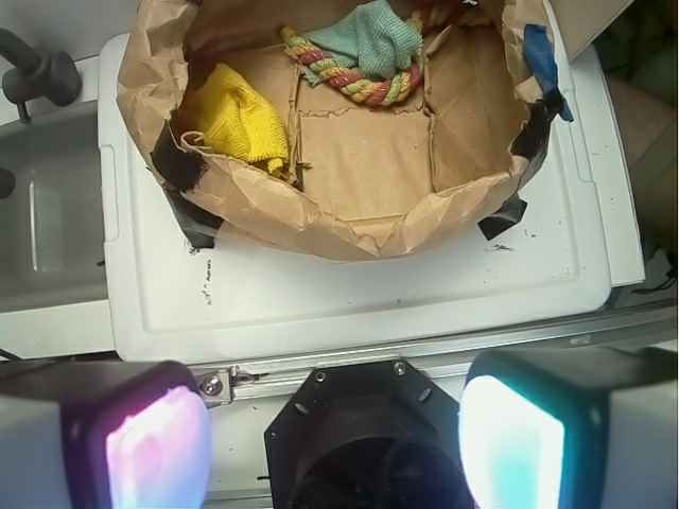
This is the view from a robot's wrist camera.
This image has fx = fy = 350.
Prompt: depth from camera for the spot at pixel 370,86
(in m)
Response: around 0.268 metres

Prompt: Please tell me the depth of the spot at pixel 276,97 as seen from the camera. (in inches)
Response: around 11.2 inches

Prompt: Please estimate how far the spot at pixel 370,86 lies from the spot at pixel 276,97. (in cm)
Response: around 7.7 centimetres

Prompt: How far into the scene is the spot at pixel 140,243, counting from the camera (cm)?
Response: around 28.3 centimetres

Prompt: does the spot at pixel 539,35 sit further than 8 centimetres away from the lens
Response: yes

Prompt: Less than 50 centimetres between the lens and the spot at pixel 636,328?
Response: yes

